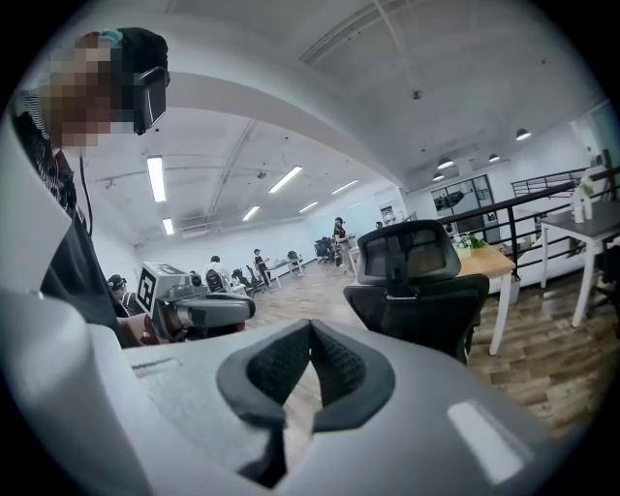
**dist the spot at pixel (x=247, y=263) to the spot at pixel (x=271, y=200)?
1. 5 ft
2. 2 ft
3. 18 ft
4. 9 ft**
4.

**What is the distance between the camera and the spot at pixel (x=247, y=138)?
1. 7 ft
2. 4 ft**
1.

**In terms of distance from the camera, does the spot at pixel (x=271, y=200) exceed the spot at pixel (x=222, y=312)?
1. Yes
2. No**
1.

